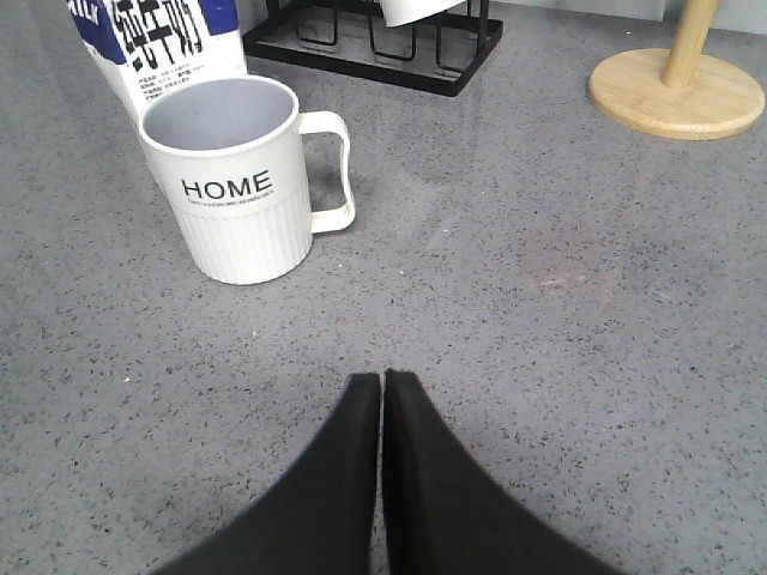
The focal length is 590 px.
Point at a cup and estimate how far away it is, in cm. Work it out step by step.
Pixel: (193, 132)
Endpoints: (216, 79), (301, 259)
Apparent size = √((301 - 216)² + (259 - 79)²) = 199 px
Actual size ≈ 11.5 cm
Depth = focal length · actual size / apparent size = 590 · 11.5 / 199 = 34.1 cm
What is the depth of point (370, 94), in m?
0.514
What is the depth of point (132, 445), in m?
0.285
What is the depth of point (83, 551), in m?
0.251
